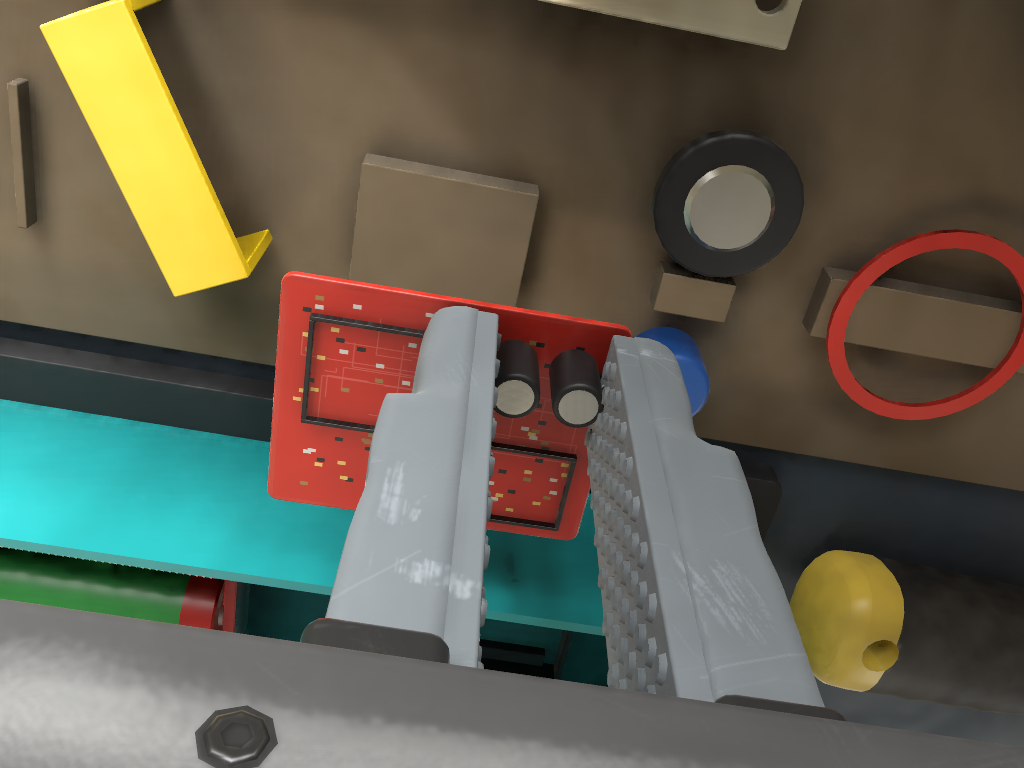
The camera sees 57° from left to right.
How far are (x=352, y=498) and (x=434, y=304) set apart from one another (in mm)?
41

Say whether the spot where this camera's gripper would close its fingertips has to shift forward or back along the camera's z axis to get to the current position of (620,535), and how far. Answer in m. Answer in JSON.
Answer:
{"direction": "back", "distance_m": 0.037}

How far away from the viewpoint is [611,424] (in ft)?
0.444

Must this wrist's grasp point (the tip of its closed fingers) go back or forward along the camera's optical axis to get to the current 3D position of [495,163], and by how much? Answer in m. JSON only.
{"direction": "forward", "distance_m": 0.042}

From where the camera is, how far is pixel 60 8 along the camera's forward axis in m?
0.181

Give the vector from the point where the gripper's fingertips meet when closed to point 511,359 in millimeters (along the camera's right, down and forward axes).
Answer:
(-5, -3, -7)

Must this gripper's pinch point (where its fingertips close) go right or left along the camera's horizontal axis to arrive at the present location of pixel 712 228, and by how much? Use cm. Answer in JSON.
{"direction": "right", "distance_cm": 3.5}

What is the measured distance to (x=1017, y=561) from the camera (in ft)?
0.823

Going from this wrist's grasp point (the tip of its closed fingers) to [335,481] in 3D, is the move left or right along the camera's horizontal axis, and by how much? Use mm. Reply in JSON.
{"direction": "left", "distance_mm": 36}

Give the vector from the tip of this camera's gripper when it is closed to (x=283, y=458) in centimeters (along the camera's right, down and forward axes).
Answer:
(-4.5, 1.4, 1.0)

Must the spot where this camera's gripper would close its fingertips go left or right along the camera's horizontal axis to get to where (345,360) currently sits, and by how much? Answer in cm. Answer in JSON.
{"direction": "left", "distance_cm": 3.2}

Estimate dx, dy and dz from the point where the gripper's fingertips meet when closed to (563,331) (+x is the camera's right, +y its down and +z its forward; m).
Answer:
(0.003, -0.007, -0.002)

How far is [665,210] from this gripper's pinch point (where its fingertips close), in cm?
5.5

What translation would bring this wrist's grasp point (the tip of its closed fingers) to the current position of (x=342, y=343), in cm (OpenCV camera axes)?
(-3.2, -0.5, -0.1)

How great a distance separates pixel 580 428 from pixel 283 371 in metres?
0.050

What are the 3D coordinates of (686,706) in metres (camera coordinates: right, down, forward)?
(0.012, 0.023, 0.066)

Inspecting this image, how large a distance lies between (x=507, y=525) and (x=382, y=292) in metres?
0.050

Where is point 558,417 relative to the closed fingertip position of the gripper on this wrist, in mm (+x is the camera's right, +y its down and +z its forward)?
(2, 6, -7)

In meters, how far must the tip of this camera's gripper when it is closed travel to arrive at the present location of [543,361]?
0.003

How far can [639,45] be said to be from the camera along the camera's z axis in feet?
0.599
